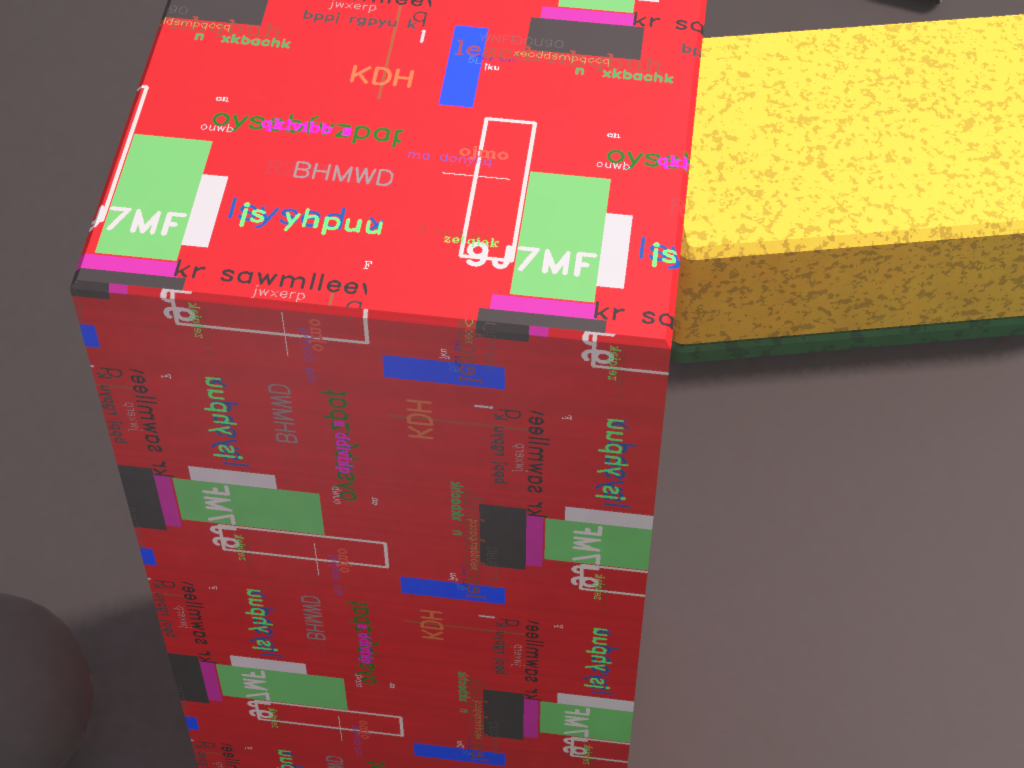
1. Is pixel x=63, y=643 in excess of 0.94 metres from the lens?
No
2. What depth does the camera see pixel x=124, y=167 at?
0.263 metres
3. how far is it pixel x=867, y=252 to pixel x=63, y=643
0.188 metres
4. Which is farther out, pixel x=867, y=252 or pixel x=29, y=669?
Pixel x=867, y=252
5. From where the camera stands, is pixel x=347, y=641 or pixel x=907, y=202 closer?
Pixel x=347, y=641
6. depth of pixel x=523, y=594
0.296 metres
